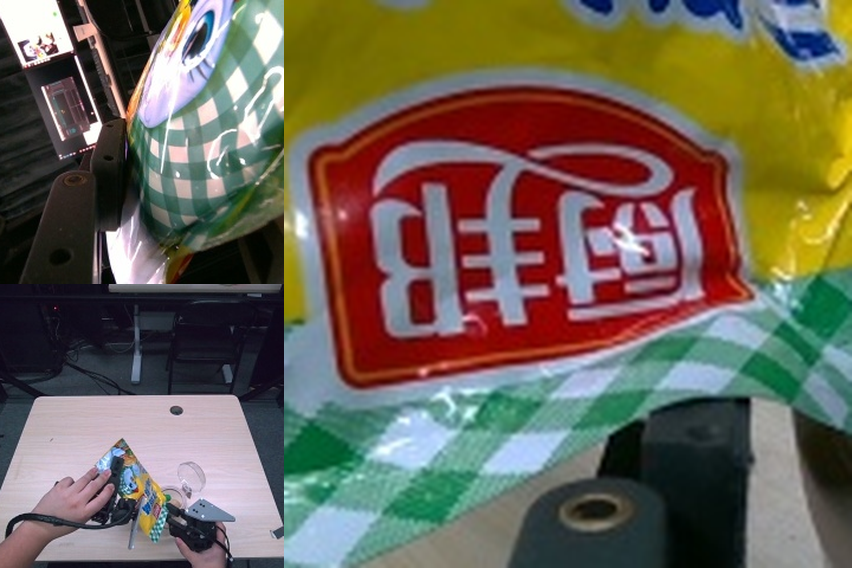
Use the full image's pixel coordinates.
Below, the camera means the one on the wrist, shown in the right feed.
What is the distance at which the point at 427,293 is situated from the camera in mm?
88

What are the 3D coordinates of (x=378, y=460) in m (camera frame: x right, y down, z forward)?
(-0.014, 0.014, 0.073)

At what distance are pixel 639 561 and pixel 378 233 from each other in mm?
40

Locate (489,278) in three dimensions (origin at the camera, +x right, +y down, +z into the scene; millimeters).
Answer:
(-7, -1, 90)

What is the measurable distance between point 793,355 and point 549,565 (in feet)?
0.149

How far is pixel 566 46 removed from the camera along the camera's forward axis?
0.092 m

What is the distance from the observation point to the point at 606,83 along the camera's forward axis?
0.312ft

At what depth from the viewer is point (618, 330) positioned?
80mm

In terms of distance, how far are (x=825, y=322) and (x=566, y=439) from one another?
0.033 m

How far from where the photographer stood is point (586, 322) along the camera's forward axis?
0.079 metres

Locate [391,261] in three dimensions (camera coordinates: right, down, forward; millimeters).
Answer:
(-16, -2, 87)

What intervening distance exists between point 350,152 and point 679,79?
0.036 m

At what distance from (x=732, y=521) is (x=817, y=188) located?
0.168ft

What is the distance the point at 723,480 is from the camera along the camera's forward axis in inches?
2.89

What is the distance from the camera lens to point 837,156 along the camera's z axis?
11.1cm

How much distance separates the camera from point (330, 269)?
0.278ft

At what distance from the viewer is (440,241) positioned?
0.290ft

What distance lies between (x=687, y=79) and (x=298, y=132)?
0.135 ft
